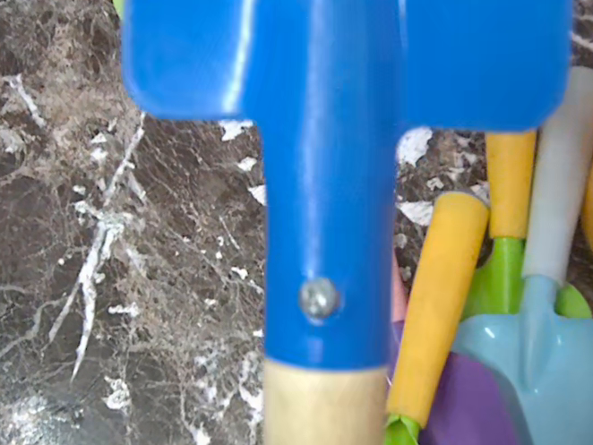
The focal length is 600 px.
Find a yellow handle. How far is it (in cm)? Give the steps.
Location: (459, 213)
Opposite edges: (407, 418), (465, 193)
Size in the image = sqrt((465 - 407)^2 + (418 - 193)^2) = 232 px
Physical size ≈ 9.7 cm
Depth = focal length * physical size / size in the image = 600 * 9.7 / 232 = 25.1 cm
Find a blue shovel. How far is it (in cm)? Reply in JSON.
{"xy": [351, 0], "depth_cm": 8.2}
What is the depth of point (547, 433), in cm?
23.2
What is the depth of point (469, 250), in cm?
26.4
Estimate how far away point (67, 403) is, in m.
0.28
